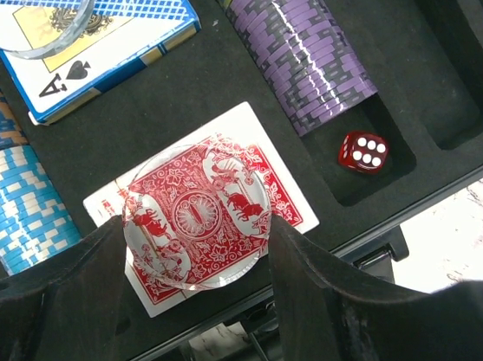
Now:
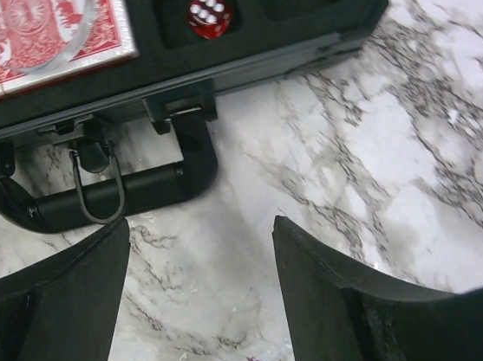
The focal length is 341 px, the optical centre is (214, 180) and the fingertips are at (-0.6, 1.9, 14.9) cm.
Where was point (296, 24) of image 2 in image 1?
[473, 149]
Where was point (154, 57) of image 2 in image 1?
[334, 219]
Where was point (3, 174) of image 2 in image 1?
out of view
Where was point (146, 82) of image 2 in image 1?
[334, 246]
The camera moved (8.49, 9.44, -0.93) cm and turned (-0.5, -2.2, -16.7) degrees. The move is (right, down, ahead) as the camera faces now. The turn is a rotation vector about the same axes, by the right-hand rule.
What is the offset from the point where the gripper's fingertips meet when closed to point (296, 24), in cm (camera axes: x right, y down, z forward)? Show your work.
In image 1: (473, 149)
Lens distortion: small
Without the rotation = (473, 149) rotated by (0.5, 2.2, 16.7) degrees = (492, 225)
Disparity in y = 225 - 24 = 201 px
Pixels from centre = 225 - 180 = 45 px
Depth = (focal length × move down - pixels from centre × move ahead) / disparity = (341 × 9.44 - 45 × (-0.93)) / 201 = (3219.04 - (-41.85)) / 201 = 3260.89 / 201 = 16.2 cm
Right of the camera = (x - centre x) × depth / focal length = (296 - 214) × 16.2 / 341 = 3.9 cm
Down from the camera = (y - centre y) × depth / focal length = (24 - 180) × 16.2 / 341 = -7.4 cm
From the fingertips = (right, down, depth) - fingertips = (3.9, -7.4, 16.2) - (-0.6, 1.9, 14.9) = (4.5, -9.3, 1.3) cm
Between the fingers? no
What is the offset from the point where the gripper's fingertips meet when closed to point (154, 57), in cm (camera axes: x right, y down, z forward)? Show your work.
In image 1: (334, 219)
Lens distortion: small
Without the rotation = (334, 219) rotated by (0.5, 2.2, 16.7) degrees = (332, 252)
Disparity in y = 252 - 57 = 195 px
Pixels from centre = 252 - 180 = 72 px
Depth = (focal length × move down - pixels from centre × move ahead) / disparity = (341 × 9.44 - 72 × (-0.93)) / 195 = (3219.04 - (-66.96)) / 195 = 3286 / 195 = 16.9 cm
Right of the camera = (x - centre x) × depth / focal length = (154 - 214) × 16.9 / 341 = -3.0 cm
Down from the camera = (y - centre y) × depth / focal length = (57 - 180) × 16.9 / 341 = -6.1 cm
From the fingertips = (right, down, depth) - fingertips = (-3.0, -6.1, 16.9) - (-0.6, 1.9, 14.9) = (-2.4, -8.0, 2.0) cm
Between the fingers? no
